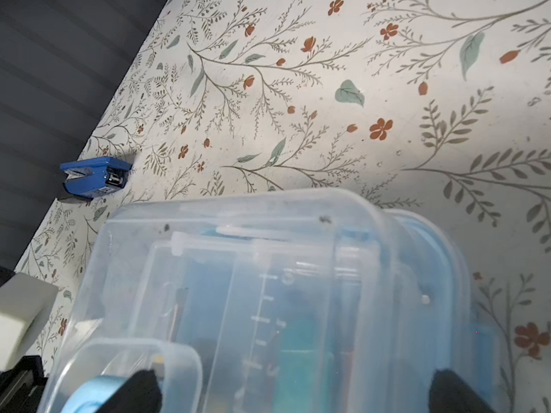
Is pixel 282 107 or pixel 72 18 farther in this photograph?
pixel 72 18

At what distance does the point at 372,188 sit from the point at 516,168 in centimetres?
8.2

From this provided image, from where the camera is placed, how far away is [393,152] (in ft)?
0.727

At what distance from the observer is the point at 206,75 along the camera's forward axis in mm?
414

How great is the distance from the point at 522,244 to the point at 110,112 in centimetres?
59.0

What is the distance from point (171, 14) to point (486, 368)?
59.4 cm

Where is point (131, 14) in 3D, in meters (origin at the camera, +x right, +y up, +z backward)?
(-0.250, 0.317, -0.604)

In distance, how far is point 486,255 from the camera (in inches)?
6.66

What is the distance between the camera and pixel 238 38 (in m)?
0.396

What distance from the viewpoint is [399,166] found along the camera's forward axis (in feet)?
0.706

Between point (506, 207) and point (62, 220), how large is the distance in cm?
58.7

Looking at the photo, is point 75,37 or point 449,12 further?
point 75,37

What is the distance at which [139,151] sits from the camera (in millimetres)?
457

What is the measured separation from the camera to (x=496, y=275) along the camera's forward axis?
0.537ft

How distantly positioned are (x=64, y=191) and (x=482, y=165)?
20.74 inches

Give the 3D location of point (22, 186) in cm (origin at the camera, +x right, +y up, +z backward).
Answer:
(-43.0, 3.2, -60.7)

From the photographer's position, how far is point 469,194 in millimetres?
183

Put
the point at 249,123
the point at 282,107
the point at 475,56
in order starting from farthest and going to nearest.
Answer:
1. the point at 249,123
2. the point at 282,107
3. the point at 475,56

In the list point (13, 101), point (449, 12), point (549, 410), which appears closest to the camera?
point (549, 410)

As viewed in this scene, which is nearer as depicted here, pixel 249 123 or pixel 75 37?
pixel 249 123

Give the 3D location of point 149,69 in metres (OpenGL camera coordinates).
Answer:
(-0.194, 0.199, -0.533)

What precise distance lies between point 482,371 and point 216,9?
0.474 m

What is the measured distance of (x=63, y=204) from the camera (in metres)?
0.566
